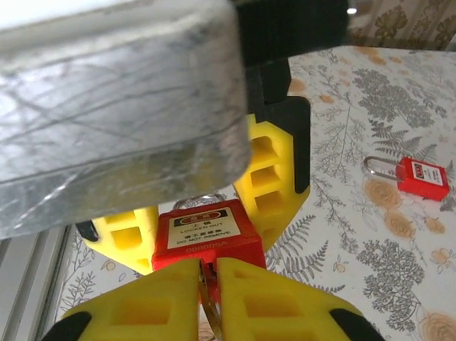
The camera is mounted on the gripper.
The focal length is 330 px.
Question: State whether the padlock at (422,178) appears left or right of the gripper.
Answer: right

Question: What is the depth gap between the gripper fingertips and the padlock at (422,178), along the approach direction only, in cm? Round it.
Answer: 24 centimetres

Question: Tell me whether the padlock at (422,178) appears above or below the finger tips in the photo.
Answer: above

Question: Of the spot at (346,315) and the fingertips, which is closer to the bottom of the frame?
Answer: the spot at (346,315)

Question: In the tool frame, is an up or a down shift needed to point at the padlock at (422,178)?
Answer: down

